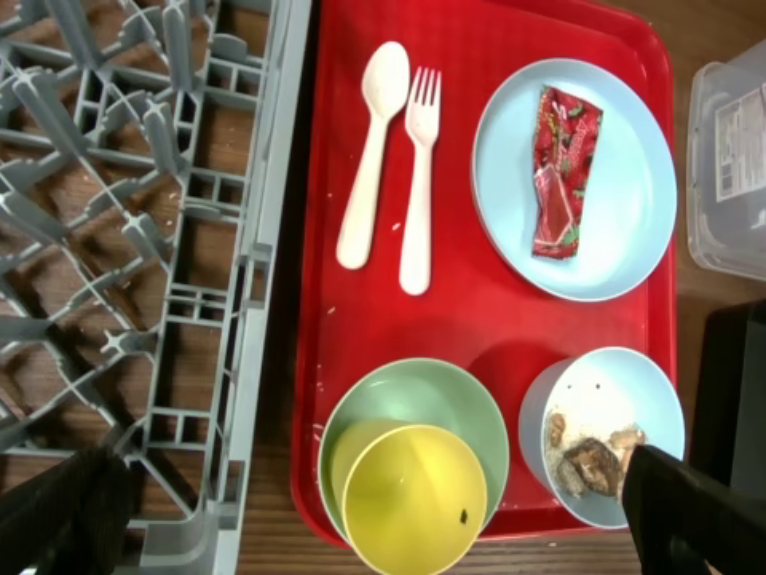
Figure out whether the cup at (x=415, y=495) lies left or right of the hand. right
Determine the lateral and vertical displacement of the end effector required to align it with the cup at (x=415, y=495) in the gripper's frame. 2.4 cm to the right / 17.9 cm down.
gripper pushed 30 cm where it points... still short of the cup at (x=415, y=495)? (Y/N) N.
